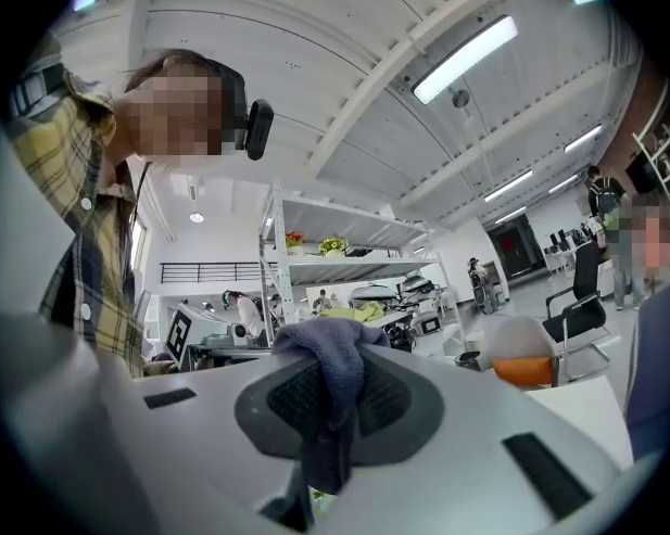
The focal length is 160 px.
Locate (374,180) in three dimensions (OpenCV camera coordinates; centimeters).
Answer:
(63.6, -143.4, 246.4)

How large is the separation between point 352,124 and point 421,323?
2.255 metres

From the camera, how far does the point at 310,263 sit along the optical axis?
2.915 feet

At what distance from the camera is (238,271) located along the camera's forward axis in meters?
6.671

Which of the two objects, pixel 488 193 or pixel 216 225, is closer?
pixel 488 193

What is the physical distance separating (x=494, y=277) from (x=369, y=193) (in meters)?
4.592

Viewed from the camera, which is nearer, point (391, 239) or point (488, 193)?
point (391, 239)

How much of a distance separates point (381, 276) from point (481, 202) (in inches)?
164.67

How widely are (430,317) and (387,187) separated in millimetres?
2255

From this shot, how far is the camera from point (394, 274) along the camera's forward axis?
2090 millimetres

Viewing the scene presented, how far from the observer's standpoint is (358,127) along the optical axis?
1.524 meters

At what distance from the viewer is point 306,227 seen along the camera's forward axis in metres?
1.370

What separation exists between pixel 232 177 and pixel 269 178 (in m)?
0.423

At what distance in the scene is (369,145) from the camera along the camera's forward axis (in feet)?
5.906

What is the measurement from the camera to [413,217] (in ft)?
10.315

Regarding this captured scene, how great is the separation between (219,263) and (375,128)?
7.194m

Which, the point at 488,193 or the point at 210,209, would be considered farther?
the point at 210,209

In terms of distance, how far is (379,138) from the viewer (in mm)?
1700

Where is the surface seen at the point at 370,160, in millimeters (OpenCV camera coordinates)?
(496, -1523, 2036)

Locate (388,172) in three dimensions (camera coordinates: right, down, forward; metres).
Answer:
(0.833, -1.518, 2.299)

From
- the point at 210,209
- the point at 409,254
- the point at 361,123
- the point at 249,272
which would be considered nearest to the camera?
the point at 361,123

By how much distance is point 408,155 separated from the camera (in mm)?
2008

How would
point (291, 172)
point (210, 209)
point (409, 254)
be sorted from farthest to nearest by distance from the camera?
point (210, 209) > point (409, 254) > point (291, 172)
